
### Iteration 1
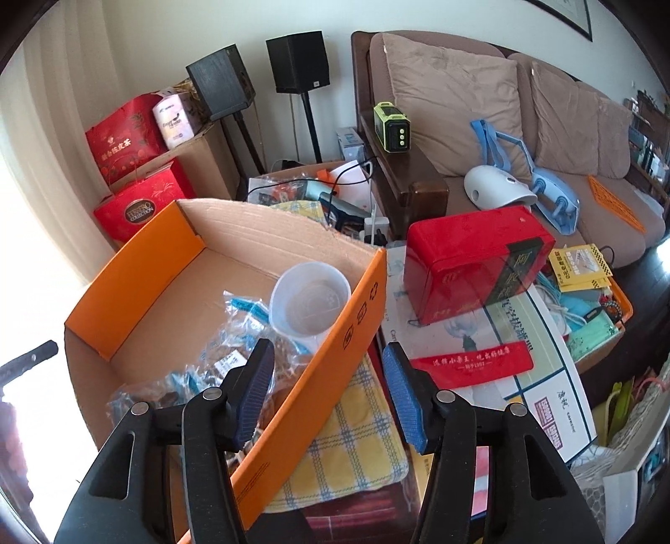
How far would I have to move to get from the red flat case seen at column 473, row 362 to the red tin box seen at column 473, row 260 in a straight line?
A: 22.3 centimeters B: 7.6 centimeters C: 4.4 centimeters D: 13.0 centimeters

D: 13.0 centimeters

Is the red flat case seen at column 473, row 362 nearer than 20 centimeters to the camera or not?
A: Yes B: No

B: No

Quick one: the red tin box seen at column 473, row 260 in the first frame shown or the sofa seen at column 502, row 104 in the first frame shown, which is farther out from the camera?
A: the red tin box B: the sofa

B: the sofa

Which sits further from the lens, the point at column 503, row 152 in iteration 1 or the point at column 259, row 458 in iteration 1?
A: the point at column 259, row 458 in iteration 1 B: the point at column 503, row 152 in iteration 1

B: the point at column 503, row 152 in iteration 1


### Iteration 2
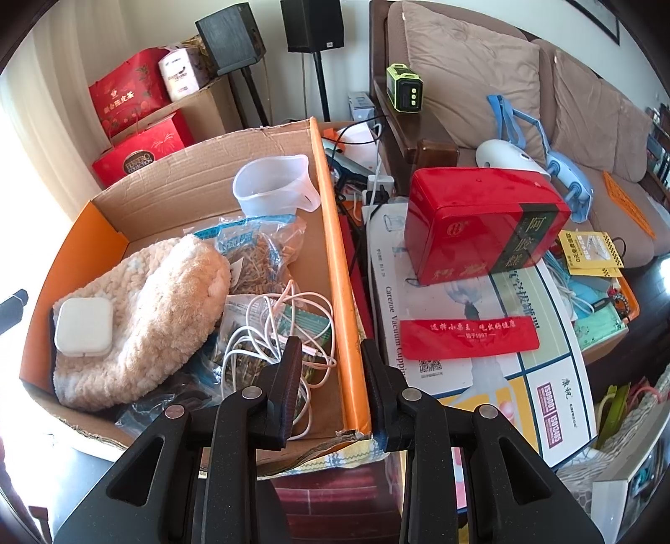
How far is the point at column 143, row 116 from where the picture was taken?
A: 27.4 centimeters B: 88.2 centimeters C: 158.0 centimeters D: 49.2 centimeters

D: 49.2 centimeters

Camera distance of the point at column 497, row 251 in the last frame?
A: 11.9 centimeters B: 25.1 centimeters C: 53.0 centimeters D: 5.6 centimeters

B: 25.1 centimeters

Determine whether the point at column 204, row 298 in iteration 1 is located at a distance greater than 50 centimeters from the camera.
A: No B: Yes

A: No

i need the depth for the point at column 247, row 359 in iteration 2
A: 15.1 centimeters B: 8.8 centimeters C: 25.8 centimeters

A: 15.1 centimeters

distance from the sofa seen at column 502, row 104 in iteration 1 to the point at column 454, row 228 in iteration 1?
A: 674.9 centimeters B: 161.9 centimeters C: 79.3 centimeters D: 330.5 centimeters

C: 79.3 centimeters

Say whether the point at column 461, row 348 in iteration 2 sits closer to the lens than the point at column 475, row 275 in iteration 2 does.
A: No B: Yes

B: Yes

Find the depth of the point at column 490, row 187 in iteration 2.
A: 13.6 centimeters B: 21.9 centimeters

B: 21.9 centimeters

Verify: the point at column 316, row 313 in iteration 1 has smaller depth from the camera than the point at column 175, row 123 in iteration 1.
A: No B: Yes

B: Yes

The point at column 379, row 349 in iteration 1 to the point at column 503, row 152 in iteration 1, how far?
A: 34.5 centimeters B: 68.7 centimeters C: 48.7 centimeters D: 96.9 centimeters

B: 68.7 centimeters

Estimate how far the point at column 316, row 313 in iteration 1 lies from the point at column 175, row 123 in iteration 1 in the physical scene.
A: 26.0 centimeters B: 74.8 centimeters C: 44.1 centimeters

B: 74.8 centimeters

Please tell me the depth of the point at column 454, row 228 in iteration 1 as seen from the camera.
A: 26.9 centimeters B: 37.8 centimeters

A: 26.9 centimeters

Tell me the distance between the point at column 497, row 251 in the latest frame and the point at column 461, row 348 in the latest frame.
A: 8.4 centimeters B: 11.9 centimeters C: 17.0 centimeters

B: 11.9 centimeters

